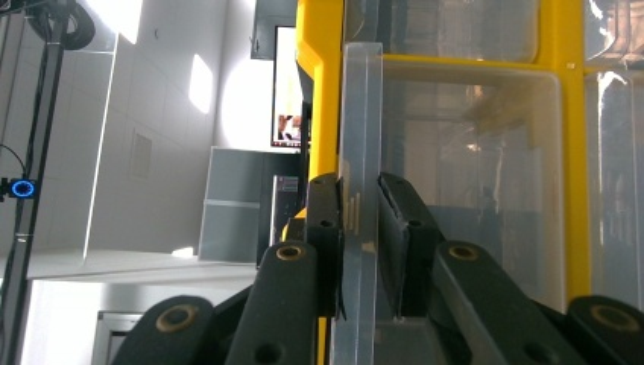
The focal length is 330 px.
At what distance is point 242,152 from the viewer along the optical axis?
1992mm

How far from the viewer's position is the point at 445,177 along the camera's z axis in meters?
0.117

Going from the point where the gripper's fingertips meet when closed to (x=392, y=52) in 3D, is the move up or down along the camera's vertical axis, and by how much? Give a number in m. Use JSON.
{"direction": "up", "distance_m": 0.053}

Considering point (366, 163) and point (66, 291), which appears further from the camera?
point (66, 291)

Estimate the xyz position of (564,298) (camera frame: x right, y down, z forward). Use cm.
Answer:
(7.2, 3.5, 9.6)

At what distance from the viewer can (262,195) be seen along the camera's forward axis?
1.824 metres

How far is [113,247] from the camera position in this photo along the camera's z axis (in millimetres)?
2488

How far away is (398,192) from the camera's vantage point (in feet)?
0.292

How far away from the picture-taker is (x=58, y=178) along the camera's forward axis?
198.9 centimetres

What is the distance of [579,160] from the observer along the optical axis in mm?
103

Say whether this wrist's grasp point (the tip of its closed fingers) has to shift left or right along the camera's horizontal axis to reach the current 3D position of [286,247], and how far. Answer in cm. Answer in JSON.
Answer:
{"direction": "left", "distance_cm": 1.9}

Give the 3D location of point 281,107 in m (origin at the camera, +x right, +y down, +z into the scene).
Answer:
(-0.203, -0.383, 1.695)

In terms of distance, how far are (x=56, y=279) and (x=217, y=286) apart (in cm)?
62.7

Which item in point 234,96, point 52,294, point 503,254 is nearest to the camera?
point 503,254

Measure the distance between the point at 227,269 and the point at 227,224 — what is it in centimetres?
32.0

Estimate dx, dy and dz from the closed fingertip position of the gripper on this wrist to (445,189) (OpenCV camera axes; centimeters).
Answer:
(3.3, -0.4, 0.3)

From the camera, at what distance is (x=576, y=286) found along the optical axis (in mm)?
97

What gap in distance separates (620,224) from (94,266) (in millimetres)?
1954

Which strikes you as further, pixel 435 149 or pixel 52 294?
pixel 52 294

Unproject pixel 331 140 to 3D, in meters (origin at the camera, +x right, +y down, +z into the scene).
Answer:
(0.003, -0.012, 0.096)

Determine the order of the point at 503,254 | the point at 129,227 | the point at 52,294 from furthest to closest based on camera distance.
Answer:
1. the point at 129,227
2. the point at 52,294
3. the point at 503,254

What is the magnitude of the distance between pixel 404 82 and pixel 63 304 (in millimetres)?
1617

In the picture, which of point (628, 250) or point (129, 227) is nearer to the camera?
point (628, 250)

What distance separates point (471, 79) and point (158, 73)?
11.000ft

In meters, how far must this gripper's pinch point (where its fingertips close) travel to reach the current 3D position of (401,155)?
0.026

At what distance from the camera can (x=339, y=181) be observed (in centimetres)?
9.7
